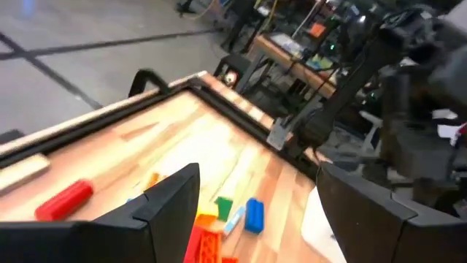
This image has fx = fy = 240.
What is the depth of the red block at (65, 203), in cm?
32.6
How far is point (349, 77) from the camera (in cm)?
56.1
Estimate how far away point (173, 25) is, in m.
3.84
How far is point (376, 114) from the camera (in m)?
2.25
